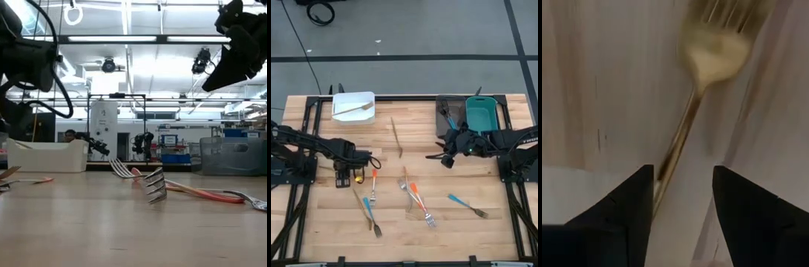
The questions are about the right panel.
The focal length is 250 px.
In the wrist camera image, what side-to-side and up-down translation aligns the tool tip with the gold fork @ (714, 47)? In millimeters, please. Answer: It needs 8 millimetres to the right and 54 millimetres up.
